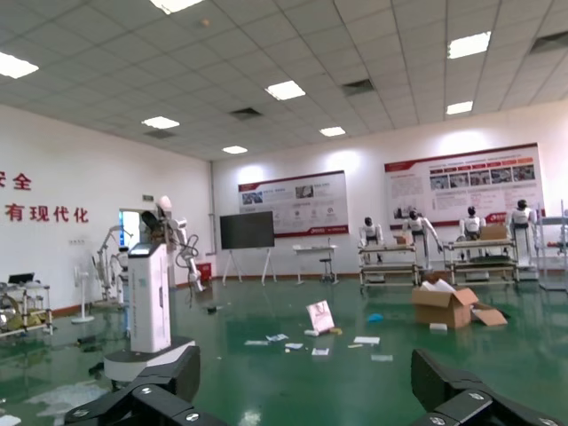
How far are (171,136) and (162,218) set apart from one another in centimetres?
455.0

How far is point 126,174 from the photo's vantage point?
23.902 ft

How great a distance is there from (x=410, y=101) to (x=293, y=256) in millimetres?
4184

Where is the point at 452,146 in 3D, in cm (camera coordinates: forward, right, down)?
(733.5, 352.6, -145.1)

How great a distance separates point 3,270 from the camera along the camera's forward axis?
520.6cm

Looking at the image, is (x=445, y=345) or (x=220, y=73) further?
(x=220, y=73)

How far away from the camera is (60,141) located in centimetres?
619.1

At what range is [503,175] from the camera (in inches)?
275.48

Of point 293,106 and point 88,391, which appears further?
point 293,106

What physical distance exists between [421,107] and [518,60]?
1.80 m

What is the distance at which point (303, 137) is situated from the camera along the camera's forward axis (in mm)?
7929

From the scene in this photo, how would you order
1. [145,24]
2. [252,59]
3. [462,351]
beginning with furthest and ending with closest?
[252,59] → [145,24] → [462,351]

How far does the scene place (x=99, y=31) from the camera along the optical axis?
3.81 metres

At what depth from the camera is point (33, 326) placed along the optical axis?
4.77m

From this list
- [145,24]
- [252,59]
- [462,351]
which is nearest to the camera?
[462,351]

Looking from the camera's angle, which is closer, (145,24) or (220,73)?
(145,24)

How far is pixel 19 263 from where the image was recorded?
5387 millimetres

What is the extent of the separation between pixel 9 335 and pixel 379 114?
6.98m

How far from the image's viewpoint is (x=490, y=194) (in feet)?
23.28

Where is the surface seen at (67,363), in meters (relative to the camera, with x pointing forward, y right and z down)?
(3.442, -2.192, 1.484)

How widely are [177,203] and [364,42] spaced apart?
5687 millimetres

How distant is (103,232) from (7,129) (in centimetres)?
227.5

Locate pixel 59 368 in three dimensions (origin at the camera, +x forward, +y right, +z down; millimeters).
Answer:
(3310, -2176, 1479)
